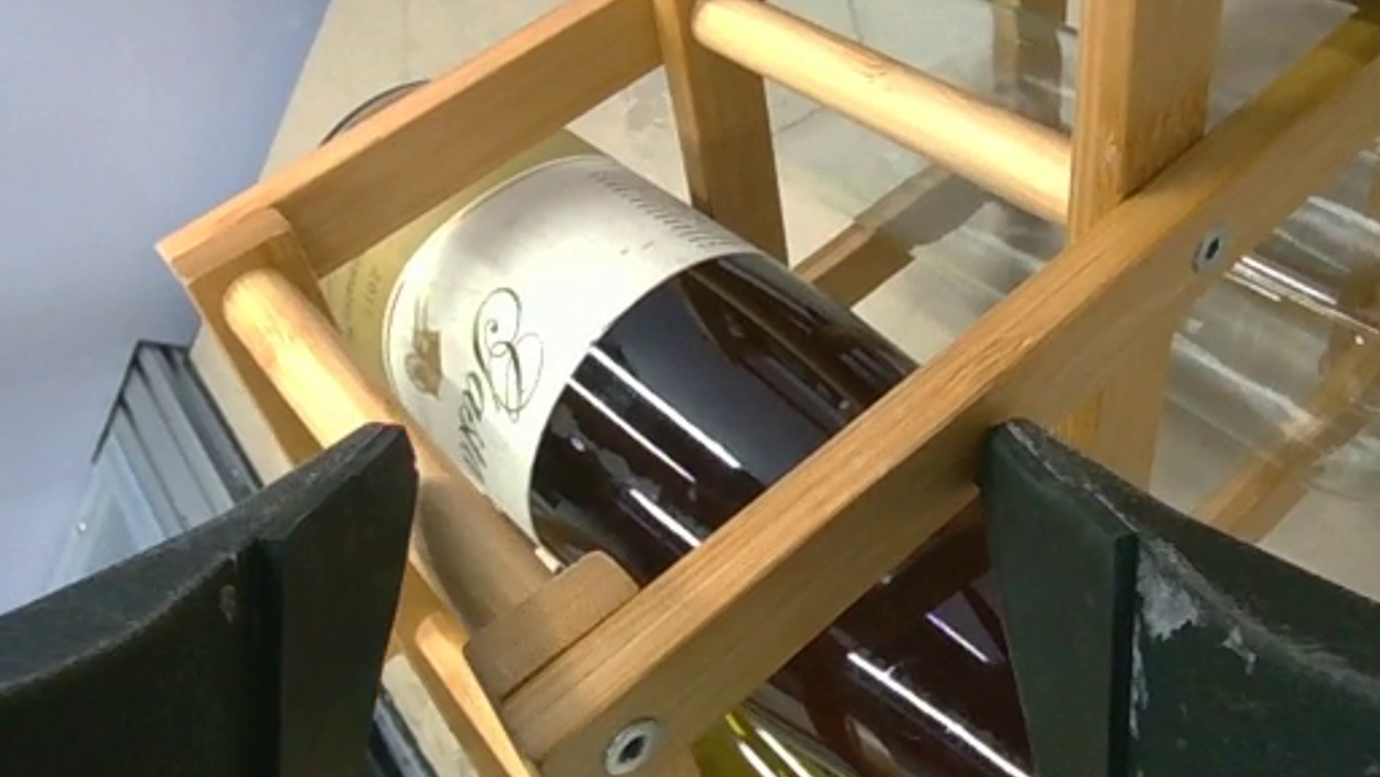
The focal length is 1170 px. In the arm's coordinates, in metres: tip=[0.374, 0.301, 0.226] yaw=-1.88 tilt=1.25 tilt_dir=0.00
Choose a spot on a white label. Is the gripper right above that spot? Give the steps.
White label: at (571, 240)
Going straight down, the gripper lands at: (768, 449)
Gap right in the image ≈ -0.040 m
Gap up in the image ≈ 0.038 m
Image right, in the arm's axes = (cos(yaw), sin(yaw)) = (cos(-1.88), sin(-1.88)) = (-0.304, -0.953)
Image up, in the arm's axes = (-sin(yaw), cos(yaw)) = (0.953, -0.304)
Move = gap right · image right + gap up · image up = -0.040 · (-0.304, -0.953) + 0.038 · (0.953, -0.304) = (0.048, 0.027) m
Goal = tip + move = (0.374, 0.301) + (0.048, 0.027) = (0.422, 0.328) m
Distance to move = √(0.048² + 0.027²) = 0.055 m
Lined up (within 0.02 m)? 0.055 ≥ 0.02, so no
